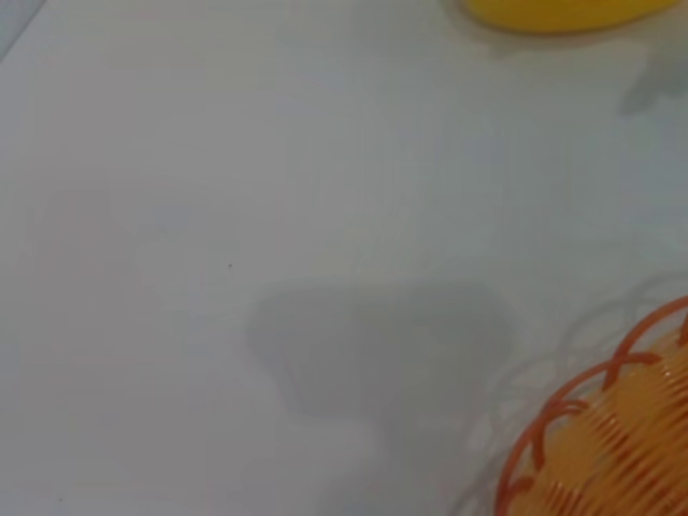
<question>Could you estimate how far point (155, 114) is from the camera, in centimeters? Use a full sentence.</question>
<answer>The distance from the camera to point (155, 114) is 36.8 cm.</answer>
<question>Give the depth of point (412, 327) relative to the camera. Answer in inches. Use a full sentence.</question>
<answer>The depth of point (412, 327) is 10.9 in.</answer>
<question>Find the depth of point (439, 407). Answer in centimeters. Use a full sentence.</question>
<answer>Point (439, 407) has a depth from the camera of 25.8 cm.</answer>
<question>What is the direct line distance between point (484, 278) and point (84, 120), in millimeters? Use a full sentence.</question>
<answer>The vector from point (484, 278) to point (84, 120) has a length of 242 mm.</answer>
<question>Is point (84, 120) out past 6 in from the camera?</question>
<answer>yes</answer>
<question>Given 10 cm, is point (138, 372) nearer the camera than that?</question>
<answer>no</answer>
